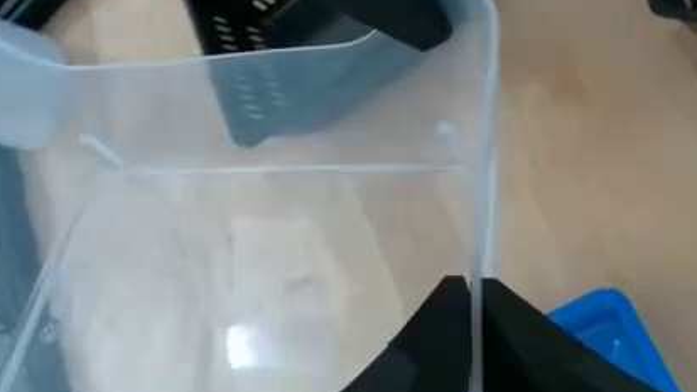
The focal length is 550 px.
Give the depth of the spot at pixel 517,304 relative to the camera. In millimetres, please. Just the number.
87
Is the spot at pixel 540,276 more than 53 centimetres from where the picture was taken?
No.
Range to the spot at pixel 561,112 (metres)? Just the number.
0.271
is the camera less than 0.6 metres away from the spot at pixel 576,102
Yes.
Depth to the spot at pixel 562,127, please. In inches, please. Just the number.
10.6
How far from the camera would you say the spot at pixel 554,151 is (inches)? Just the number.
10.7
